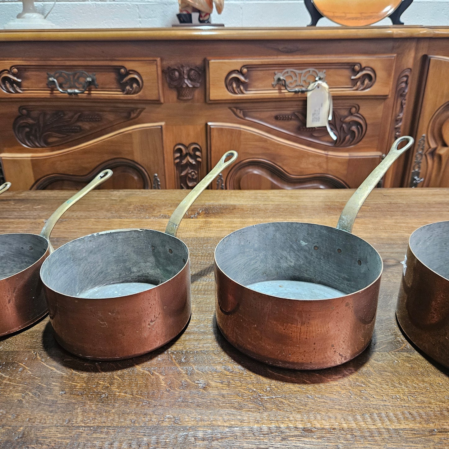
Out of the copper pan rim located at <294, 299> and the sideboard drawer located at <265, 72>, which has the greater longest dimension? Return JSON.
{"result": "sideboard drawer"}

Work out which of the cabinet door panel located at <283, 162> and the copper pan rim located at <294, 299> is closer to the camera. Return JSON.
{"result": "copper pan rim"}

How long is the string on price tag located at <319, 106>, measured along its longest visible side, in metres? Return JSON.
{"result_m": 0.15}

